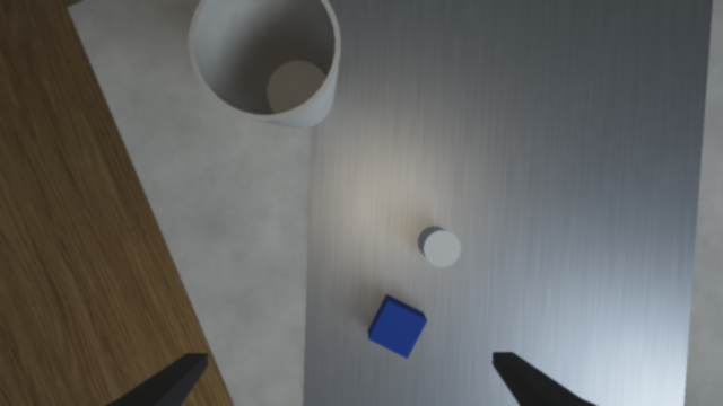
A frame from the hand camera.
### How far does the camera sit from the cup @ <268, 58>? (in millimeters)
296mm.

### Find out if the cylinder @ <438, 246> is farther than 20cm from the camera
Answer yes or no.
Yes.

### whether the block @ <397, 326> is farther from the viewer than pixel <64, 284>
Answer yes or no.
No.

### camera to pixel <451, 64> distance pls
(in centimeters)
32.1cm.

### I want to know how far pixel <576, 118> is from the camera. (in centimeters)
32.2cm.

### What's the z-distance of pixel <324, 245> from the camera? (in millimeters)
328mm.

